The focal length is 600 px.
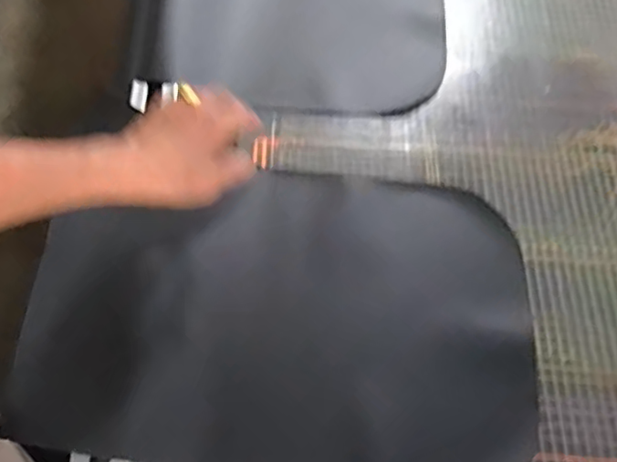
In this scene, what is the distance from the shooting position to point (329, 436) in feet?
1.775

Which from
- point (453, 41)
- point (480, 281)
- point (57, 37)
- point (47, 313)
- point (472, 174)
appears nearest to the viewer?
point (47, 313)

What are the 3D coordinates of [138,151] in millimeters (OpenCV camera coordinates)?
(-129, -60, 443)

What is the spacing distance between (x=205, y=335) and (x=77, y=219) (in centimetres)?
16.0

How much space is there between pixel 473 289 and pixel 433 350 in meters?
0.080

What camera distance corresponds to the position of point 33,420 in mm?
469

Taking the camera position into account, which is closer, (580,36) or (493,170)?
(493,170)

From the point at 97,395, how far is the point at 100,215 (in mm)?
162

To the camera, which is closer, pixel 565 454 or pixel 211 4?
pixel 565 454

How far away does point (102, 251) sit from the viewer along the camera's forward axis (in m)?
0.518

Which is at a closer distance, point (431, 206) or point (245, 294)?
point (245, 294)

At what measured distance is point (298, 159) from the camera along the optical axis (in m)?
0.678

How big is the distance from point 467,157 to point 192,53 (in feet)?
1.088

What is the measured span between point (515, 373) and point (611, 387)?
9.1 cm

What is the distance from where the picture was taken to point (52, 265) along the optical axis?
1.625 ft

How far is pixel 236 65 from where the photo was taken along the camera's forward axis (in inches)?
28.16

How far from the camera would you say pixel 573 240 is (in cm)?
67.6

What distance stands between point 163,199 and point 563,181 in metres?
0.454

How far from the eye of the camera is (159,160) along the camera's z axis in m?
0.454

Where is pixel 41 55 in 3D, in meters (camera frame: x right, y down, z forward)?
(-0.747, -0.493, 1.611)

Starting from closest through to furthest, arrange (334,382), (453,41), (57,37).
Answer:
(334,382)
(453,41)
(57,37)

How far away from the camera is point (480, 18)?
0.801 meters

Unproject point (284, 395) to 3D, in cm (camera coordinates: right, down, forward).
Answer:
(-2.4, 15.3, 55.3)
